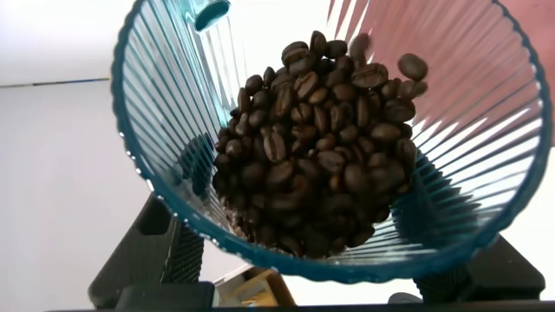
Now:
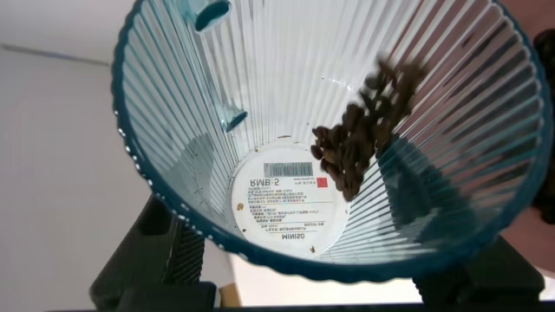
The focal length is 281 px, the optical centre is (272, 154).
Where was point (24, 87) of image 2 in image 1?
[42, 117]
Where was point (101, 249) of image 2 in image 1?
hidden
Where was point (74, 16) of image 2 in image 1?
[63, 39]
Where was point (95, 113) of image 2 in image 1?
[107, 125]
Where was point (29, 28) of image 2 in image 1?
[31, 62]
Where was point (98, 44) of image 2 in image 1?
[93, 61]
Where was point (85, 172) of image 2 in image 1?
[109, 179]
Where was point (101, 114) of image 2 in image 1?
[112, 125]
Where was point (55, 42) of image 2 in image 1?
[57, 70]
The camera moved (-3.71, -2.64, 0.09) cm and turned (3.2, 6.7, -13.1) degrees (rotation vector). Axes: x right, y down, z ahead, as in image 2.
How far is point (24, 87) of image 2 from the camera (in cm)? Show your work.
In image 1: (42, 117)
Lens distortion: small
With the camera's turn undone = (42, 117) rotated by (-3.2, -6.7, 13.1) degrees = (-1, 70)
Disparity in x = -1 - 24 = -25 px
Pixels from centre = -1 - 272 = -273 px
Depth = (focal length · move right - pixels from centre · move ahead) / disparity = (281 · (-3.71) - (-273) · 0.09) / (-25) = (-1042.51 - (-24.57)) / (-25) = -1017.94 / (-25) = 40.7 cm
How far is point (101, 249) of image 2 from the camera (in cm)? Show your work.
In image 1: hidden, so can't triangulate
Estimated depth ≈ 35.7 cm
